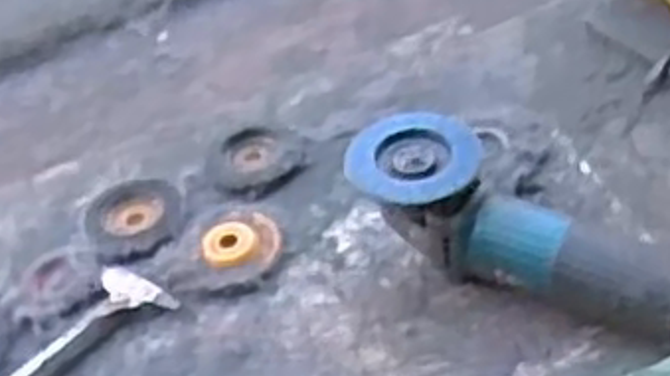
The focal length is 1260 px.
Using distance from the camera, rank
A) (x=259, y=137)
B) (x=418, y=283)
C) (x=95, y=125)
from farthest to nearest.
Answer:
1. (x=95, y=125)
2. (x=259, y=137)
3. (x=418, y=283)

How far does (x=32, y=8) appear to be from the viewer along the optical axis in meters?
2.149

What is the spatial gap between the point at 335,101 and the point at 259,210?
5.91 inches

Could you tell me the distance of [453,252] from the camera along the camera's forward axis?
89.6 centimetres

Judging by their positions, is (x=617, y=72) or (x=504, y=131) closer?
(x=504, y=131)

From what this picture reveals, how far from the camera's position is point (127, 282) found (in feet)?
3.203

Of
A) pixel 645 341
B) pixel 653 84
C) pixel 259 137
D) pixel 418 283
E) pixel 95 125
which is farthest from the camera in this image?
pixel 95 125

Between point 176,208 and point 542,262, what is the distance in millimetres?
314

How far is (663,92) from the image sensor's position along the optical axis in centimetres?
155.4

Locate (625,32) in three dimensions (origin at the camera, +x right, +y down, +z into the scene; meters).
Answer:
(0.376, -0.201, 1.616)

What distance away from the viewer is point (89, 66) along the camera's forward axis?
209.5 cm

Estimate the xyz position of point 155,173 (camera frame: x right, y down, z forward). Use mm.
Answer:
(-150, -12, 1067)

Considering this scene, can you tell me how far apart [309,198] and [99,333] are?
7.71 inches

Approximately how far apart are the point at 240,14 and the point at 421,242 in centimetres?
126.3

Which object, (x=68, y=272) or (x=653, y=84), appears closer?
(x=68, y=272)

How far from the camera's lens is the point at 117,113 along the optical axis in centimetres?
200.0

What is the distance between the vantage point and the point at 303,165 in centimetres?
104.0

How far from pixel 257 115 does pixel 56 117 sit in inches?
38.68

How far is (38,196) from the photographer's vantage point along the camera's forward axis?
1084mm

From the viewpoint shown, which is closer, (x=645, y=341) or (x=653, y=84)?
(x=645, y=341)

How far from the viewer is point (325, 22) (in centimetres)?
206.0

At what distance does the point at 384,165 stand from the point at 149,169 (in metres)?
0.254

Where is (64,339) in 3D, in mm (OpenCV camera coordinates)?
(-200, 112, 942)
